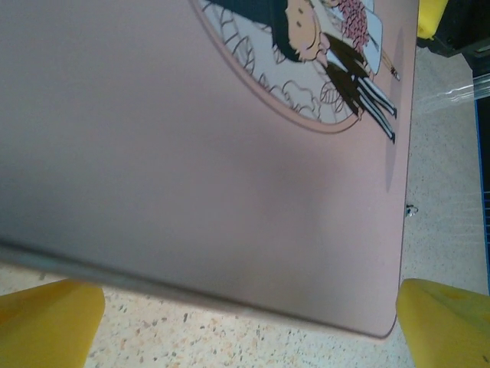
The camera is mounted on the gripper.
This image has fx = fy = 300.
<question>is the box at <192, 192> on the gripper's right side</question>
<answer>No</answer>
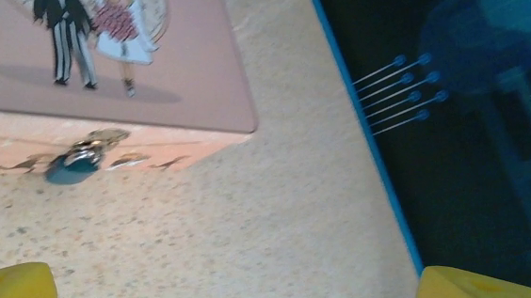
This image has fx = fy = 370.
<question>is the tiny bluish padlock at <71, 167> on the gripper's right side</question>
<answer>No</answer>
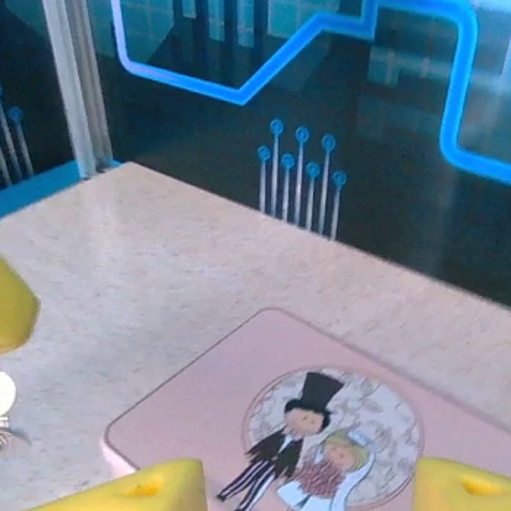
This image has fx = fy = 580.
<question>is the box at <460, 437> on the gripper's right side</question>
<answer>Yes</answer>
